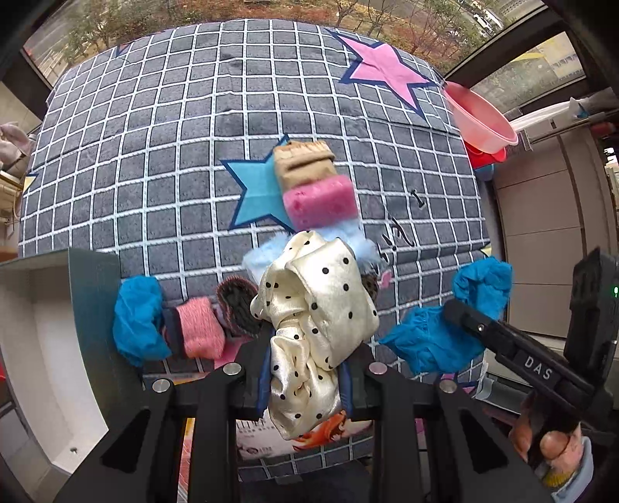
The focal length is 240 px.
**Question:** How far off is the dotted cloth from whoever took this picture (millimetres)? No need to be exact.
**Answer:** 83

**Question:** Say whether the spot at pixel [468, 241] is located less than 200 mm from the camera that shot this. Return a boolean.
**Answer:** false

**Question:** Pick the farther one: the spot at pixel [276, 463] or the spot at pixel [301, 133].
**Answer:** spot at pixel [301, 133]

